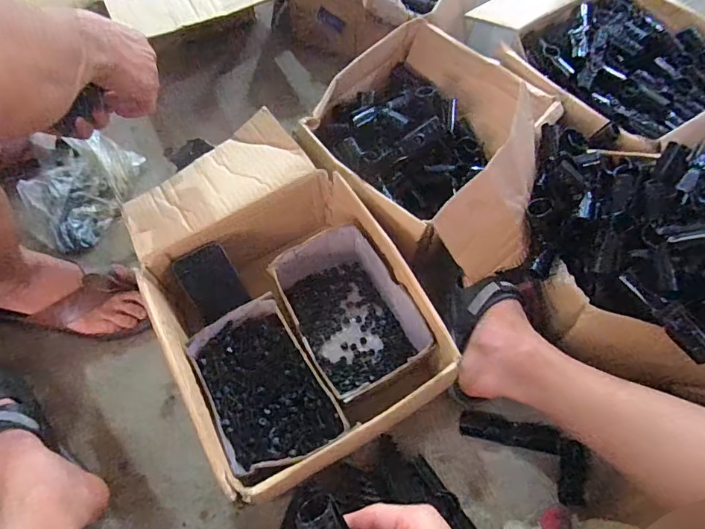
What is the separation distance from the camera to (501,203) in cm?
57.0

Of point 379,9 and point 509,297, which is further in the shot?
point 379,9

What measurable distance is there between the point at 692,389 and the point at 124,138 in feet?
3.117

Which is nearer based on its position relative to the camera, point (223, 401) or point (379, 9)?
point (223, 401)

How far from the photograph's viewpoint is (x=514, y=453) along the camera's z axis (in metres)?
0.616

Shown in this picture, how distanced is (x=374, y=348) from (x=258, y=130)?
1.177ft

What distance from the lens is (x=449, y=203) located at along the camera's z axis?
1.775 ft

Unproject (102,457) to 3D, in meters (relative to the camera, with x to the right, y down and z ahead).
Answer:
(-0.329, 0.254, 0.606)

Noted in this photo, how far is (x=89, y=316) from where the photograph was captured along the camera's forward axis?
0.652 metres

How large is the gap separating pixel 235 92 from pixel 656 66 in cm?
75.0

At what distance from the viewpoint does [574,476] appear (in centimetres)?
59.5

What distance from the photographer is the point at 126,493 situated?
23.18 inches

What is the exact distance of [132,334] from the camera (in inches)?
26.16

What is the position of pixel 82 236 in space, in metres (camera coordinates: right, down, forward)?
(-0.429, -0.044, 0.731)

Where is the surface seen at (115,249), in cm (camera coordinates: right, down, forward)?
(-37.8, -2.4, 73.4)

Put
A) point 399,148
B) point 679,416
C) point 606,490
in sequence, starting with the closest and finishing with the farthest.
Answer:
point 679,416 < point 606,490 < point 399,148

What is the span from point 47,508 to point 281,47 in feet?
2.827

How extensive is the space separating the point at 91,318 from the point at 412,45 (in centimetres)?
67.8

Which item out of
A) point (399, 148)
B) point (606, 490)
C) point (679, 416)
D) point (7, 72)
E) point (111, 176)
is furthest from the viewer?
point (111, 176)

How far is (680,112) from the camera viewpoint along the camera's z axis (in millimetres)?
762

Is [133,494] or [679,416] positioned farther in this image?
[133,494]

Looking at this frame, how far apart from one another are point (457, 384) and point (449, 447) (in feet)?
0.280

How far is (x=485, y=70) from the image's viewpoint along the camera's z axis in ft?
2.493
